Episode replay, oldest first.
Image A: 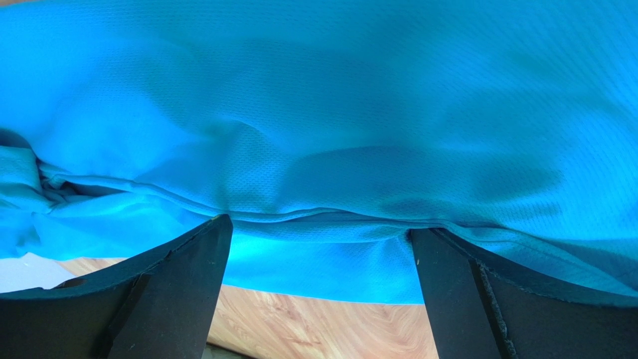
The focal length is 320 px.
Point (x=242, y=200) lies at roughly 15 cm from the camera.
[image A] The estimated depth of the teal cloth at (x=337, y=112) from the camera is 12 cm.
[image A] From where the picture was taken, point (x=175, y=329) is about 9 cm away.
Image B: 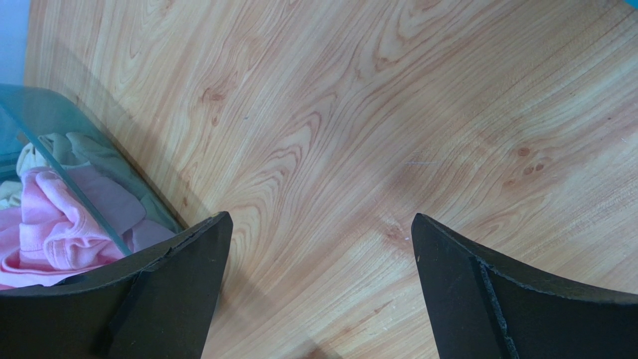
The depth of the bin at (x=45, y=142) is 26 cm.
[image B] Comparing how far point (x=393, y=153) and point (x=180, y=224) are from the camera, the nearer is point (x=393, y=153).
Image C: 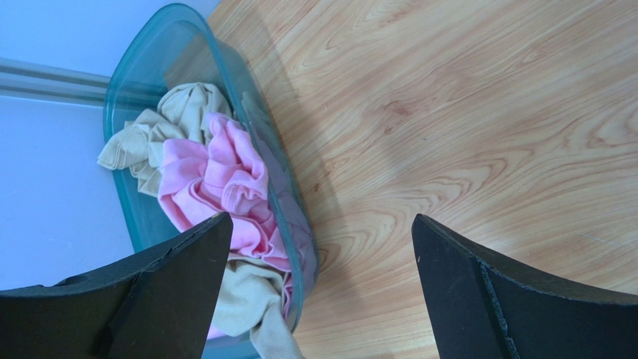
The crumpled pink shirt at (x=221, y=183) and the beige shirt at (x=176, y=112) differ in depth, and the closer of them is the crumpled pink shirt.
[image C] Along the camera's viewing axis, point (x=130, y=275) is 8 cm out.
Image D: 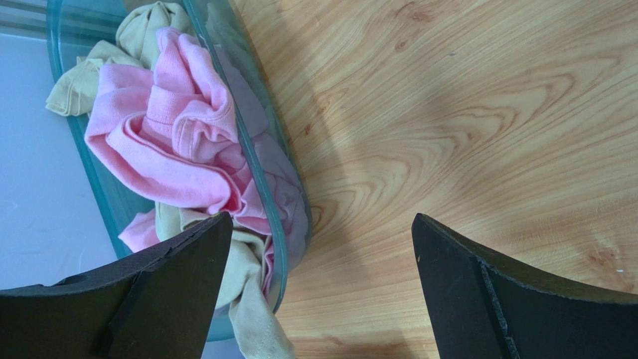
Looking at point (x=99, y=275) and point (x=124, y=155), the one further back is point (x=124, y=155).
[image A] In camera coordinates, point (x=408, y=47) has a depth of 9 cm.
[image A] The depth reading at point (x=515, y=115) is 10 cm.
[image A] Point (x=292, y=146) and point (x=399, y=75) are 5 cm apart.
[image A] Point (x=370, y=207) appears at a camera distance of 13 cm.
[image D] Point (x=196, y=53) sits 19 cm from the camera.
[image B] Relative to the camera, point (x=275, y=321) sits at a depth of 31 cm.
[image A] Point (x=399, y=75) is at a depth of 10 cm.
